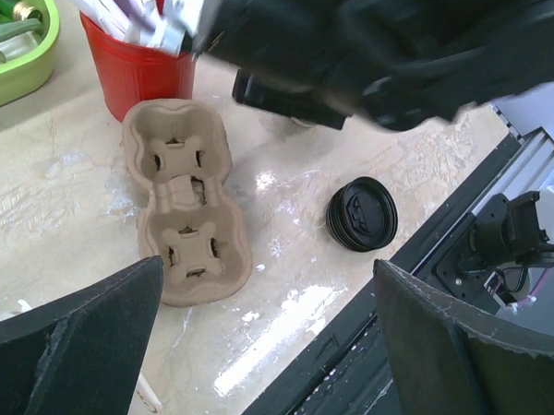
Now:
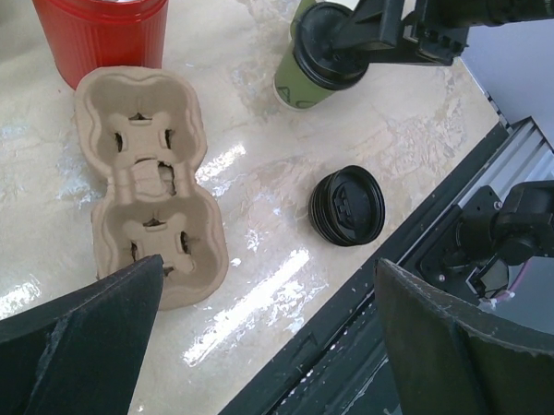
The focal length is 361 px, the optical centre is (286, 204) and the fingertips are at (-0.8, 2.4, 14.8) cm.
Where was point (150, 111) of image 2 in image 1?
[183, 135]
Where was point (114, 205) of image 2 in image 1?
[155, 213]
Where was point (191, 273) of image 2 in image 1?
[220, 274]
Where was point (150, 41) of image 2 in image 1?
[183, 78]
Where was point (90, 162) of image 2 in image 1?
[135, 179]
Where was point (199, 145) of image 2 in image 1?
[225, 161]
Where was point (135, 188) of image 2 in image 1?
[172, 199]
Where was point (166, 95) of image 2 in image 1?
[196, 121]
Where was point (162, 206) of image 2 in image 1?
[194, 214]
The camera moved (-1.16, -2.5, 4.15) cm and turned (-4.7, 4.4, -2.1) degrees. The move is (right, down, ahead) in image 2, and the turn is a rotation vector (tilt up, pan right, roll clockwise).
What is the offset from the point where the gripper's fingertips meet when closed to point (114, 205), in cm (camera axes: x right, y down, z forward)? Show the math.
Same point in image 1: (155, 213)
Lens distortion: small
Without the rotation = (155, 213) rotated by (4.7, -4.4, 2.1) degrees = (123, 178)
Parallax in y = 178 - 205 = -27 px
Pixels from centre = 178 - 204 = -26 px
Depth = (focal length × move down - pixels from centre × move ahead) / parallax = (361 × (-2.5) - (-26) × 4.15) / (-27) = (-902.5 - (-107.9)) / (-27) = -794.6 / (-27) = 29.4 cm
Right of the camera = (x - centre x) × depth / focal length = (114 - 286) × 29.4 / 361 = -14.0 cm
Down from the camera = (y - centre y) × depth / focal length = (205 - 204) × 29.4 / 361 = 0.1 cm
From the fingertips = (right, down, depth) - fingertips = (-14.0, 0.1, 29.4) - (-0.8, 2.4, 14.8) = (-13.2, -2.3, 14.6) cm
Is that point where the fingertips would close? no
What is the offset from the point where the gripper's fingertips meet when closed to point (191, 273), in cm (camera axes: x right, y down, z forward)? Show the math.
Same point in image 1: (220, 274)
Lens distortion: small
Without the rotation = (220, 274) rotated by (4.7, -4.4, 2.1) degrees = (190, 242)
Parallax in y = 242 - 273 = -31 px
Pixels from centre = 242 - 204 = 38 px
Depth = (focal length × move down - pixels from centre × move ahead) / parallax = (361 × (-2.5) - 38 × 4.15) / (-31) = (-902.5 - 157.7) / (-31) = -1060.2 / (-31) = 34.2 cm
Right of the camera = (x - centre x) × depth / focal length = (191 - 286) × 34.2 / 361 = -9.0 cm
Down from the camera = (y - centre y) × depth / focal length = (273 - 204) × 34.2 / 361 = 6.5 cm
From the fingertips = (right, down, depth) - fingertips = (-9.0, 6.5, 34.2) - (-0.8, 2.4, 14.8) = (-8.2, 4.1, 19.4) cm
Is that point where the fingertips would close? no
